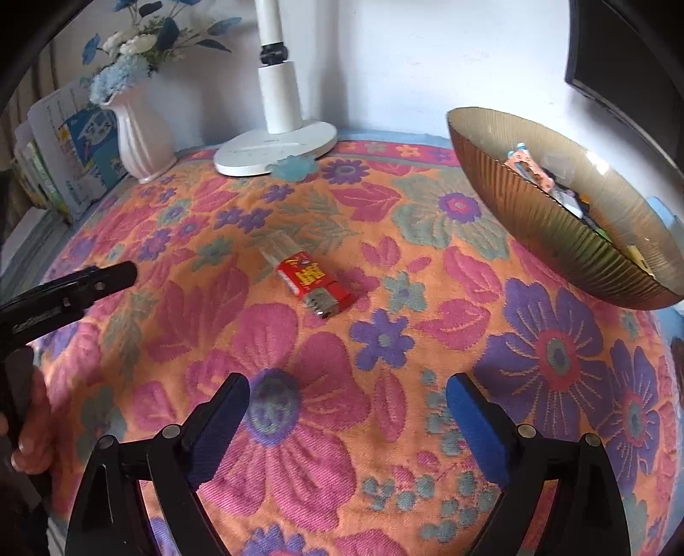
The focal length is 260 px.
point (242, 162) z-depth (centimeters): 24.4
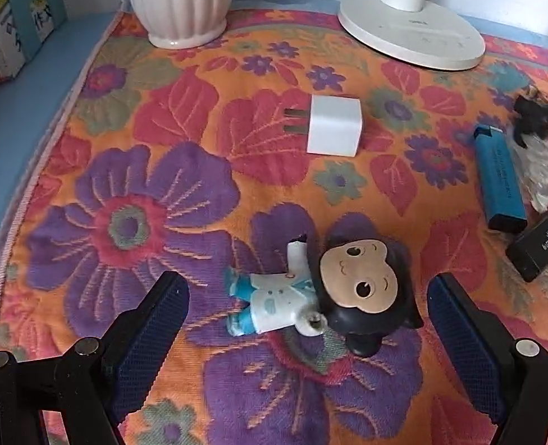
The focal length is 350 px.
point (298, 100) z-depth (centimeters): 21.8
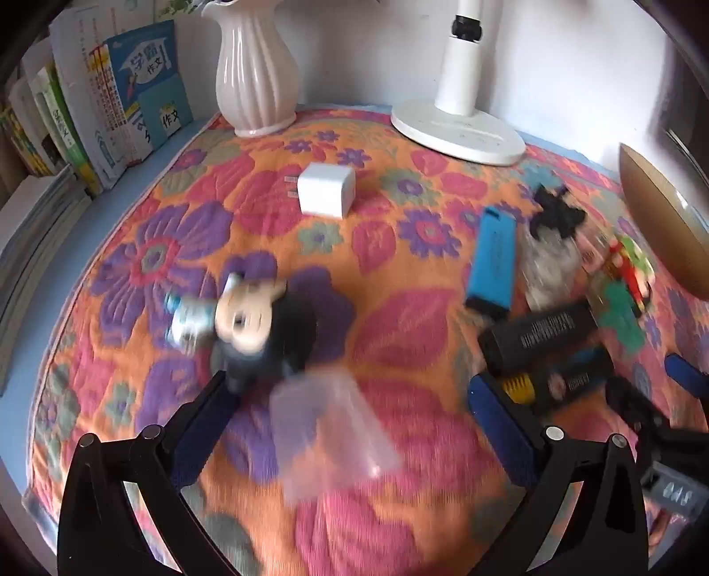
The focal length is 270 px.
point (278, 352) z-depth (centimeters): 8.8
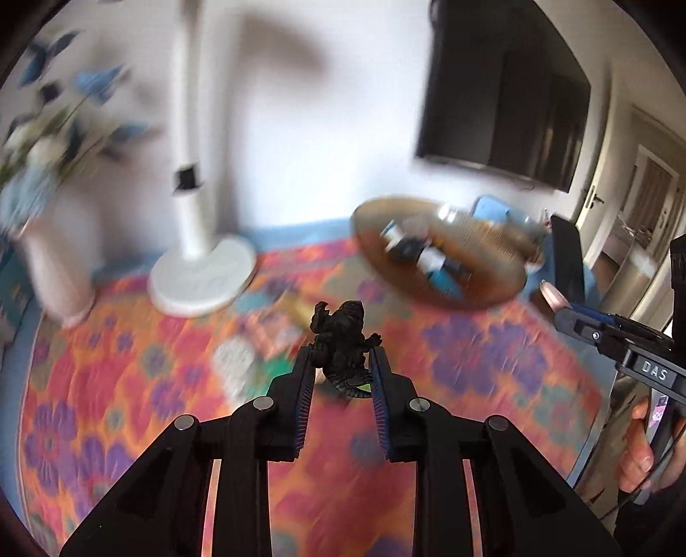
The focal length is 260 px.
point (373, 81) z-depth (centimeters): 35.9
